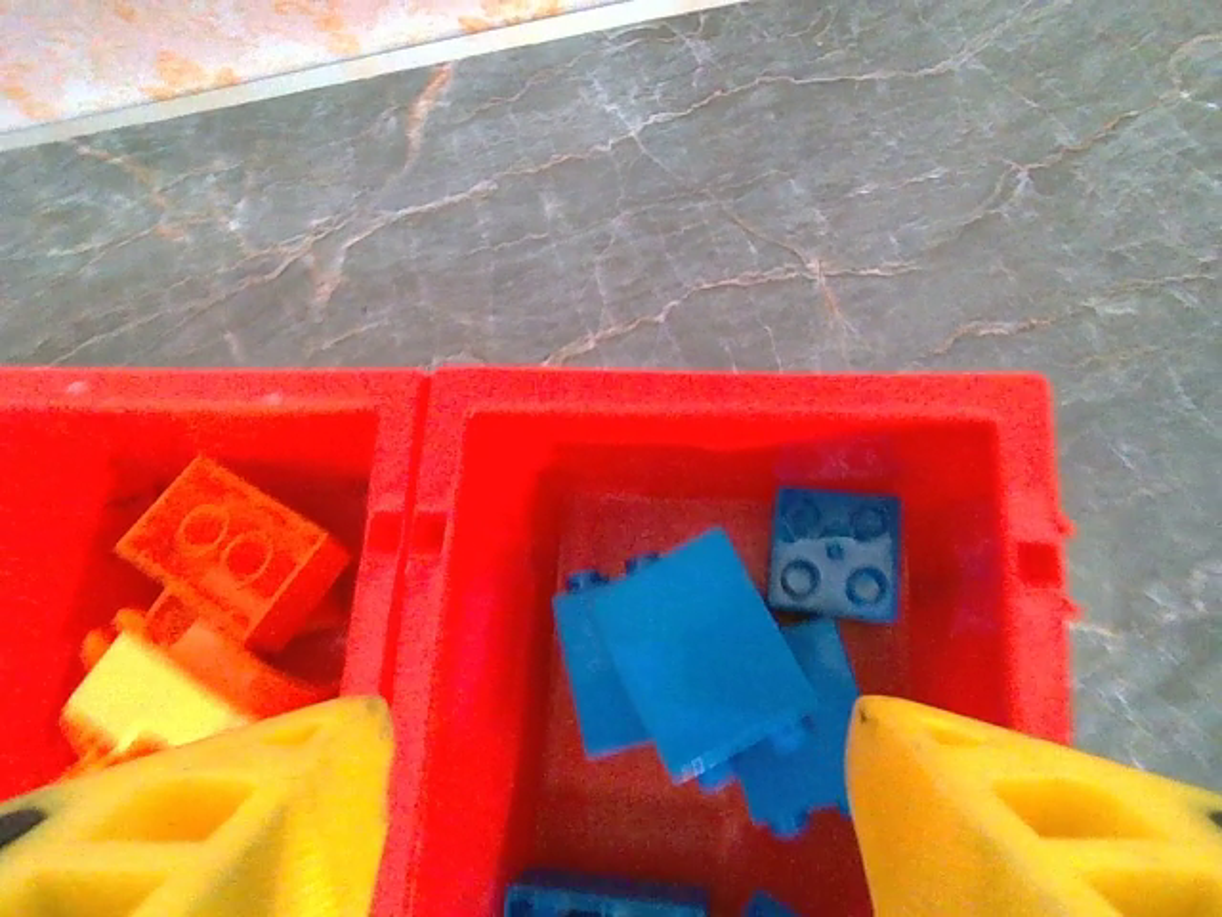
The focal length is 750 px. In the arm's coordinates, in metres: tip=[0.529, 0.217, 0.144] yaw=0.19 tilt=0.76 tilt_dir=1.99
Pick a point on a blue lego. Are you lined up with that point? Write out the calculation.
Blue lego: pixel (833, 539)
Going straight down, the gripper lands at: (679, 710)
Error right in the image ~ 0.035 m
Error up in the image ~ 0.039 m
Image right, in the arm's axes = (cos(yaw), sin(yaw)) = (cos(0.19), sin(0.19)) = (0.982, 0.189)
Image up, in the arm's axes = (-sin(yaw), cos(yaw)) = (-0.189, 0.982)
Move = error right * image right + error up * image up = 0.035 * (0.982, 0.189) + 0.039 * (-0.189, 0.982) = (0.027, 0.045) m
Goal = tip + move = (0.529, 0.217) + (0.027, 0.045) = (0.556, 0.262) m
Length of the move = sqrt(0.027**2 + 0.045**2) = 0.052 m
Lined up (within 0.02 m)? 0.052 >= 0.02, so no
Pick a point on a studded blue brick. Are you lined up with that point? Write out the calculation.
Studded blue brick: pixel (541, 889)
Going straight down, the gripper lands at: (679, 710)
Error right in the image ~ -0.039 m
Error up in the image ~ -0.042 m
Image right, in the arm's axes = (cos(yaw), sin(yaw)) = (cos(0.19), sin(0.19)) = (0.982, 0.189)
Image up, in the arm's axes = (-sin(yaw), cos(yaw)) = (-0.189, 0.982)
Move = error right * image right + error up * image up = -0.039 * (0.982, 0.189) + (-0.042) * (-0.189, 0.982) = (-0.030, -0.049) m
Goal = tip + move = (0.529, 0.217) + (-0.030, -0.049) = (0.499, 0.168) m
Length of the move = sqrt((-0.030)**2 + (-0.049)**2) = 0.057 m
Lined up (within 0.02 m)? 0.057 >= 0.02, so no
